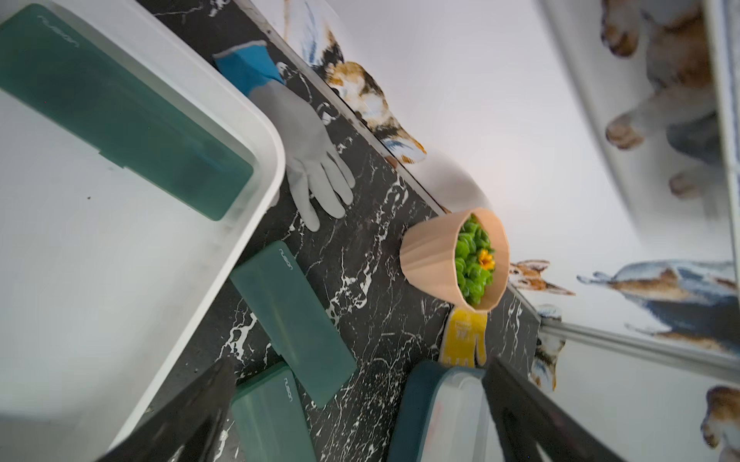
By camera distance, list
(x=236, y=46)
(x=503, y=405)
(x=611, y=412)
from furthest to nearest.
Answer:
1. (x=611, y=412)
2. (x=236, y=46)
3. (x=503, y=405)

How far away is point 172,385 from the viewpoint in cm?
26.2

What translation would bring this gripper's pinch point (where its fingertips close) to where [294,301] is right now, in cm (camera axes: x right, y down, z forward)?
(-8.0, 3.4, 21.2)

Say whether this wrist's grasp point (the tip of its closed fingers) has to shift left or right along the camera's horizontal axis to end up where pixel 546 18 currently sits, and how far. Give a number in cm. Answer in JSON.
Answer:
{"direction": "right", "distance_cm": 16.9}

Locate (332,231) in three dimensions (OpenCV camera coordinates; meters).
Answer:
(-0.041, 0.008, 0.367)

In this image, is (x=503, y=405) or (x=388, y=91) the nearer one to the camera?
(x=503, y=405)

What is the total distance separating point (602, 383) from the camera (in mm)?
615

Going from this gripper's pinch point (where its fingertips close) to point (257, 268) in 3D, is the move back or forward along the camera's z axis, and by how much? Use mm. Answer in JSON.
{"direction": "forward", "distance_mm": 191}

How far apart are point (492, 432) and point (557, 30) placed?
1.811ft

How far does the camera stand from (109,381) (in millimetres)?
236

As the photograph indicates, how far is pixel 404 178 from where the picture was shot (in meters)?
0.448

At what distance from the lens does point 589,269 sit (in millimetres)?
486

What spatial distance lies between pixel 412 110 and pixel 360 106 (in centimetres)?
8.0

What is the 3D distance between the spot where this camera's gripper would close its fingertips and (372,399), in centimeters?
35.8

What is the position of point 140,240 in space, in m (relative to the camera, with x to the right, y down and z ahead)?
(-0.214, 0.013, 0.250)

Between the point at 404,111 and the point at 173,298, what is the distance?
0.366 meters

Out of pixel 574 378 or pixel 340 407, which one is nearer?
pixel 340 407

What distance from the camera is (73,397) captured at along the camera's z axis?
223 millimetres

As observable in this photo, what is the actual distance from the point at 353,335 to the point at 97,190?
0.325 m

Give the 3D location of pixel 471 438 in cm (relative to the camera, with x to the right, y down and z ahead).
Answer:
(18.8, 34.1, 44.1)

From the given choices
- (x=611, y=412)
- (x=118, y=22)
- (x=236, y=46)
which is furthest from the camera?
(x=611, y=412)

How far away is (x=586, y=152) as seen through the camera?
1.038ft

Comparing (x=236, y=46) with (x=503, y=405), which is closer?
(x=503, y=405)

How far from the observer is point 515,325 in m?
0.630

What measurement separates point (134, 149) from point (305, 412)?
0.335 m

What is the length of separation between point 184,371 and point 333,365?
0.163m

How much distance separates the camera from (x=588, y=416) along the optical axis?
0.604 meters
